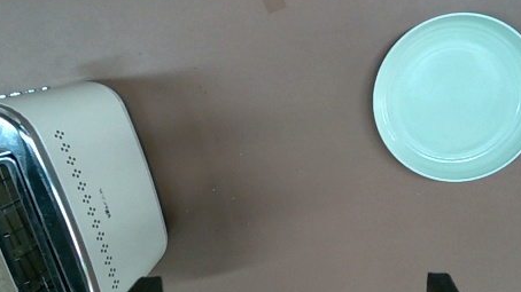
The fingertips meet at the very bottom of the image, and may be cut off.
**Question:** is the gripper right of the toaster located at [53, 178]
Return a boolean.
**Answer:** True

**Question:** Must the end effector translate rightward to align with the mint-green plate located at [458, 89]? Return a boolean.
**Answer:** True

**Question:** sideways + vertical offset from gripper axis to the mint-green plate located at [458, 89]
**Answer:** 16.7 cm to the right, then 6.2 cm up

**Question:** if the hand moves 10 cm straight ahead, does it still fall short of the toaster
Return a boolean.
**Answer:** True

